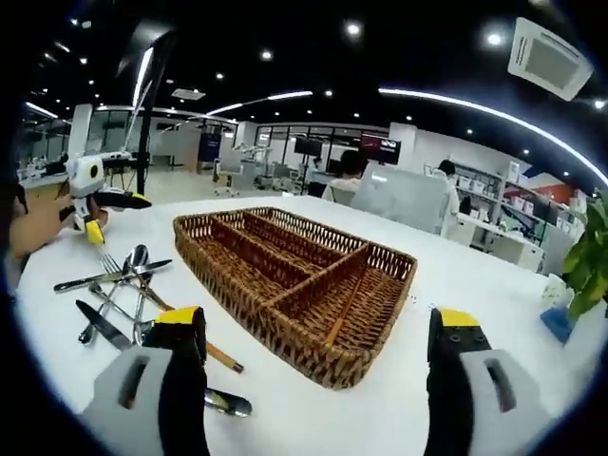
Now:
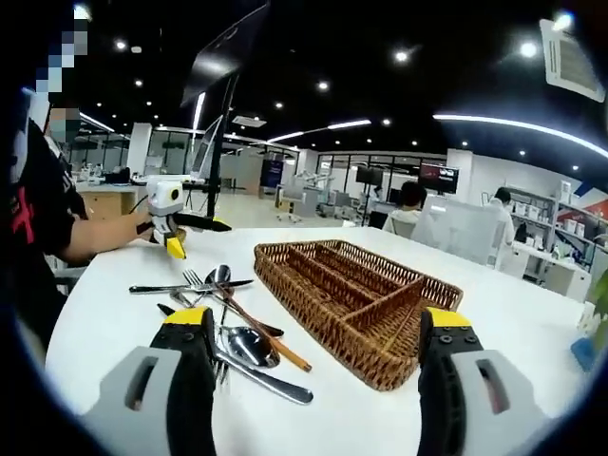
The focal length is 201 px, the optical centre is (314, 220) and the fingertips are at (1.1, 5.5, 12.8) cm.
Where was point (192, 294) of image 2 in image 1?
[108, 283]
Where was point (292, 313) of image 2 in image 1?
[214, 295]
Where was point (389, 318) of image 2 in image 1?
[332, 295]
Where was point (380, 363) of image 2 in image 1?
[328, 359]
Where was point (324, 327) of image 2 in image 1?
[250, 313]
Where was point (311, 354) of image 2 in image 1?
[240, 348]
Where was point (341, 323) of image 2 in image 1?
[268, 309]
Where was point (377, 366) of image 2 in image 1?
[325, 362]
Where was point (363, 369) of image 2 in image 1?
[308, 365]
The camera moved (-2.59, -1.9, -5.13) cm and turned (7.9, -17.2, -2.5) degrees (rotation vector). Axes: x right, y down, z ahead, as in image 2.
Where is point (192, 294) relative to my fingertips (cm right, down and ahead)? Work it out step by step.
In image 1: (108, 283)
Lens distortion: too large to triangulate
Depth ≈ 26.0 cm
Right of the camera ≈ -19.4 cm
Down from the camera ≈ 11.7 cm
Offset = (right, down, depth) − fingertips = (-19.4, 11.7, 26.0) − (1.1, 5.5, 12.8) = (-20.5, 6.2, 13.2) cm
Would the fingertips close on that exact spot? no
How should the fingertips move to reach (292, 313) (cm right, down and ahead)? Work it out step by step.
In image 1: (214, 295)
Lens distortion: too large to triangulate
Depth ≈ 27.0 cm
Right of the camera ≈ -3.3 cm
Down from the camera ≈ 13.5 cm
Offset = (right, down, depth) − fingertips = (-3.3, 13.5, 27.0) − (1.1, 5.5, 12.8) = (-4.4, 8.0, 14.2) cm
Would the fingertips close on that exact spot? no
